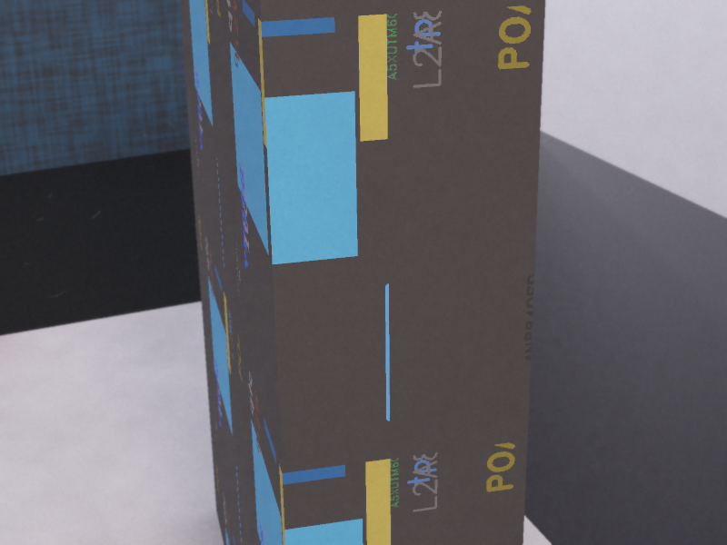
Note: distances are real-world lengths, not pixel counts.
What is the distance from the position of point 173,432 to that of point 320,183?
12.78 inches

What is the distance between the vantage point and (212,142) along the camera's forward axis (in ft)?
1.172

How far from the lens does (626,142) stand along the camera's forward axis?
2.732m

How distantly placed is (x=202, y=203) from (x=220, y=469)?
102mm

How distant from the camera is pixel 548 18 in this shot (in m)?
2.702

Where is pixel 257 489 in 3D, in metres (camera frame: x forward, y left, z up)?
(0.331, 0.028, -0.057)

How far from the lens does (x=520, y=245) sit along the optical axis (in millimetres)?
268

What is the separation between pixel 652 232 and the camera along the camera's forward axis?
77.6cm

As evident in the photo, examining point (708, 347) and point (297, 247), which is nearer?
point (297, 247)

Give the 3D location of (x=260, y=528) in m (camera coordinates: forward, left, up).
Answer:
(0.335, 0.028, -0.069)

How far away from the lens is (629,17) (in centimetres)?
263.1

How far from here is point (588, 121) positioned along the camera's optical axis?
9.022ft

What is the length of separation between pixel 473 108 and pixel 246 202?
6.3cm

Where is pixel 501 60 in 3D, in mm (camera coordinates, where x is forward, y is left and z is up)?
(251, -28, 43)

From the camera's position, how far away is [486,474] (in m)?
0.289

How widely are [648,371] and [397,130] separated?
15.07 inches

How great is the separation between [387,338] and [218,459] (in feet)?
0.668

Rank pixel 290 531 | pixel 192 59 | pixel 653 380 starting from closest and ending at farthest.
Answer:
pixel 290 531
pixel 192 59
pixel 653 380

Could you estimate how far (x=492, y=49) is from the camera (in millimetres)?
250

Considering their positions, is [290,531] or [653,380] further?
[653,380]

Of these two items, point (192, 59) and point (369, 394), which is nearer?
point (369, 394)

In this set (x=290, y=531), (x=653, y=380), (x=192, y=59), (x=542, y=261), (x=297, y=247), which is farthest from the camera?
(x=542, y=261)

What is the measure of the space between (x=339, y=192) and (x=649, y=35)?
249.7 cm
